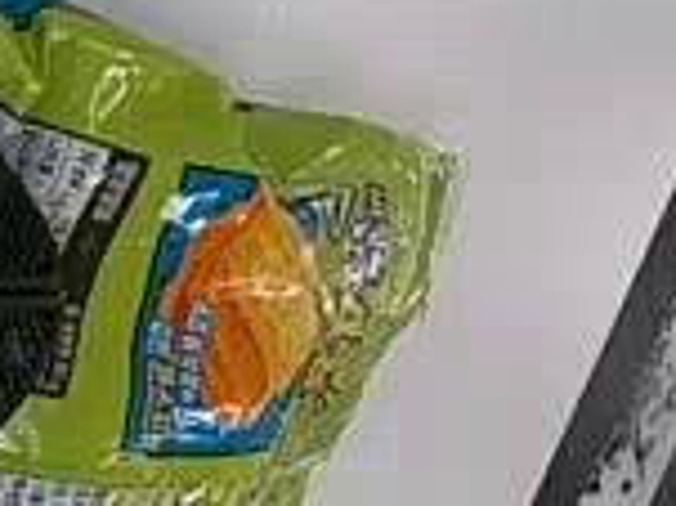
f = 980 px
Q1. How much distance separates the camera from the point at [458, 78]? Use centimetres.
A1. approx. 34.2 centimetres

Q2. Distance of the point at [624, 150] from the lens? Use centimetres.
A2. approx. 43.5 centimetres

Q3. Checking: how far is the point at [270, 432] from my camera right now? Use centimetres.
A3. approx. 31.0 centimetres

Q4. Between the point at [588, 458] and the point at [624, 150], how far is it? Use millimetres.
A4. approx. 1917 millimetres

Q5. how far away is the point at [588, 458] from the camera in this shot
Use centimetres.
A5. approx. 222.3 centimetres

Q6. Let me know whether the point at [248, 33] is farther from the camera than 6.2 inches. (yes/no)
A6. yes

